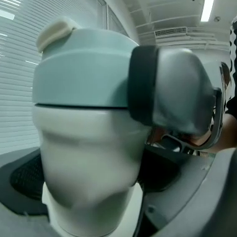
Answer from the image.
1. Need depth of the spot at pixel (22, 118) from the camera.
around 10.4 inches
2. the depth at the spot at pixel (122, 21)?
around 43.8 inches
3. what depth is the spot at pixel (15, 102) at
around 8.9 inches
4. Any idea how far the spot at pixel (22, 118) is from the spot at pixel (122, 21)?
around 75.2 inches
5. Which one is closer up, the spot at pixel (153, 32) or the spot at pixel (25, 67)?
the spot at pixel (25, 67)
